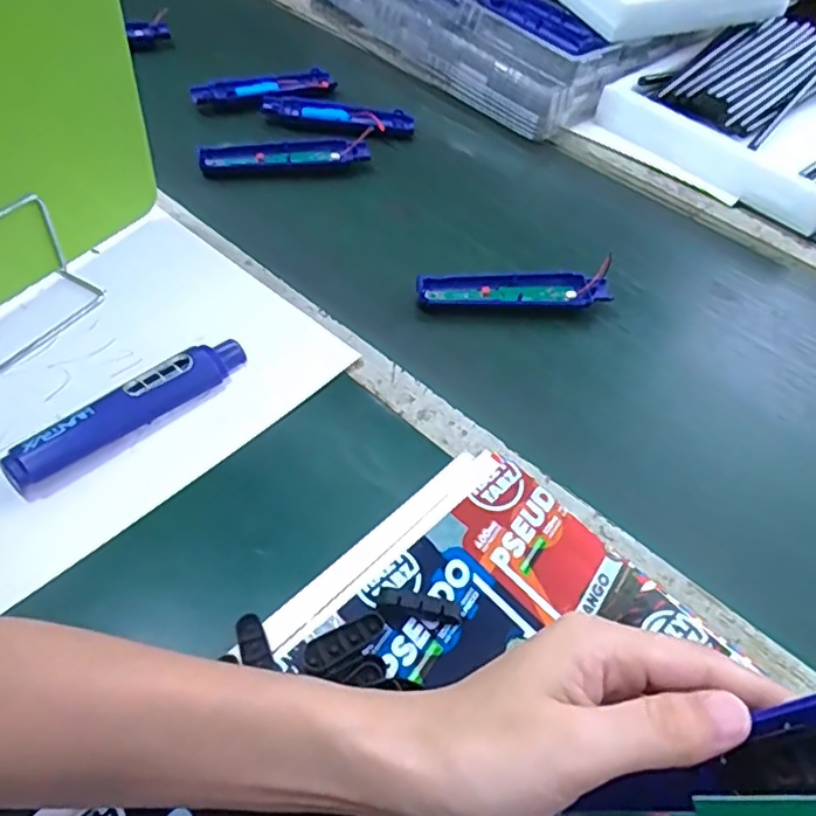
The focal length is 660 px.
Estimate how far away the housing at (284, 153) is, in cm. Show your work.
Endpoints: (199, 168), (369, 149)
True size: about 17.8 cm
Size in pixels = sqrt((369 - 199)^2 + (168 - 149)^2) = 171 px
Distance from the camera = focal length * true size / size in pixels = 660 * 17.8 / 171 = 68.7 cm
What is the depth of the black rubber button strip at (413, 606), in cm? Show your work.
Endpoints: (376, 601), (460, 612)
True size: about 4.9 cm
Size in pixels = sqrt((460 - 376)^2 + (612 - 601)^2) = 85 px
Distance from the camera = focal length * true size / size in pixels = 660 * 4.9 / 85 = 38.0 cm
